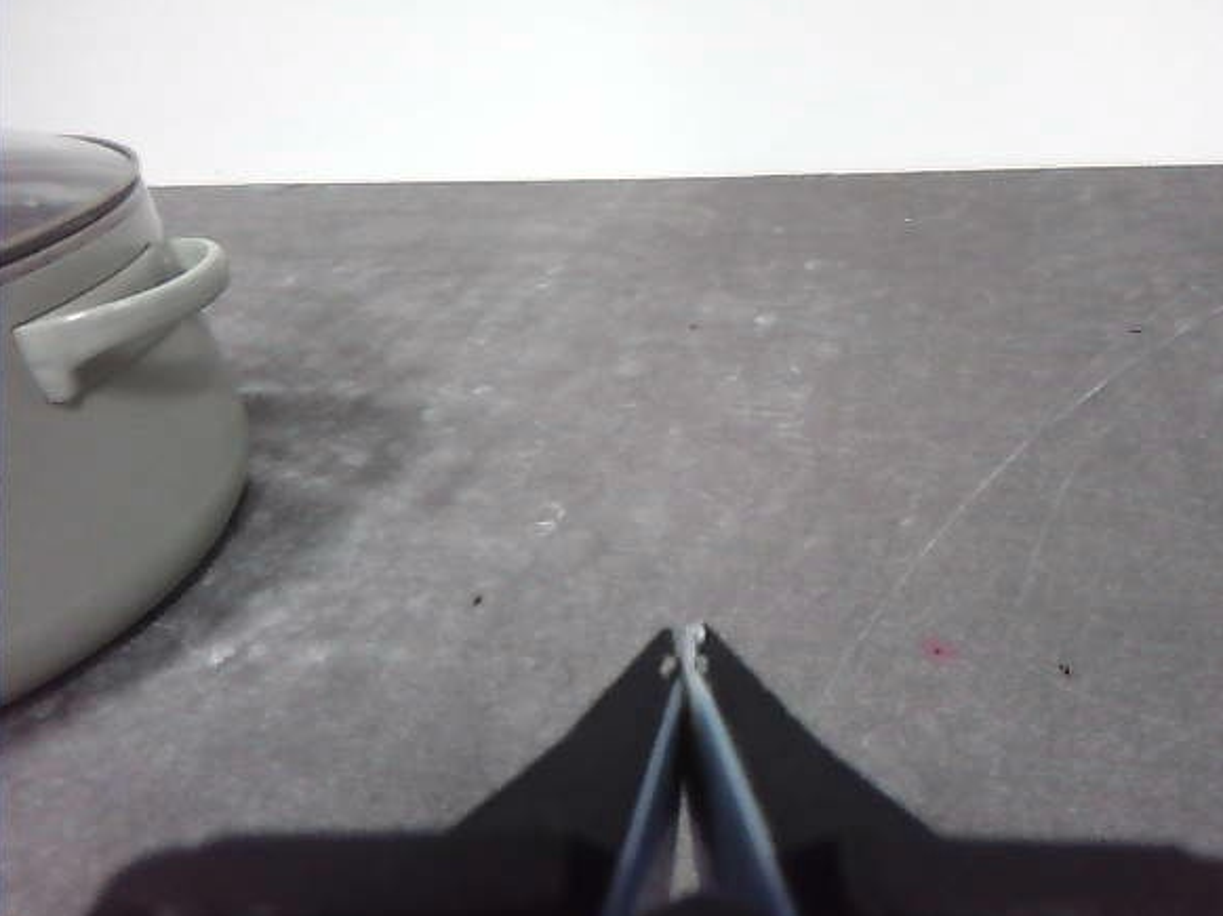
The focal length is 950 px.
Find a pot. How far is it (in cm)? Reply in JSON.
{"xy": [125, 430], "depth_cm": 29.9}
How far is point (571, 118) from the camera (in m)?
0.768
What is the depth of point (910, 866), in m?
0.055
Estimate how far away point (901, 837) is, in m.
0.079
